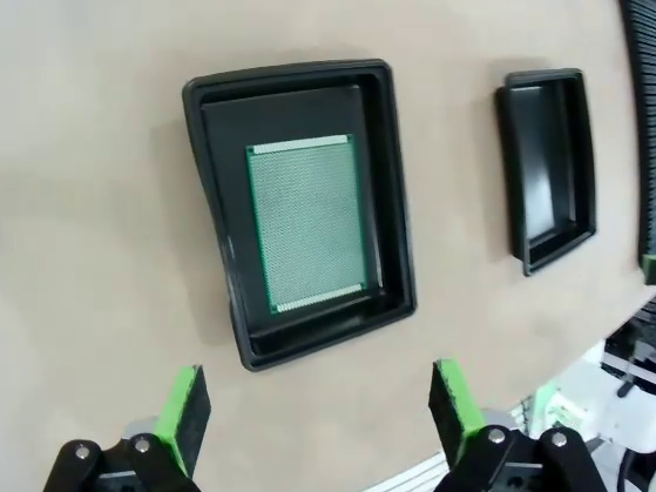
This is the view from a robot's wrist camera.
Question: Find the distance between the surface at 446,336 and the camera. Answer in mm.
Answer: It's roughly 385 mm from the lens.

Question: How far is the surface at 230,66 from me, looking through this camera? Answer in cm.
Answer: I'd estimate 25.5 cm.

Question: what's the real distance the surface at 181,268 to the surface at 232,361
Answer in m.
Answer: Around 0.080 m.

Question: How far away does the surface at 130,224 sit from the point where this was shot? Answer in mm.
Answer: The surface at 130,224 sits about 248 mm away.

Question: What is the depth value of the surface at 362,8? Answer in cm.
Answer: Depth: 28.4 cm.

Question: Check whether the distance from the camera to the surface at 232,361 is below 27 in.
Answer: yes

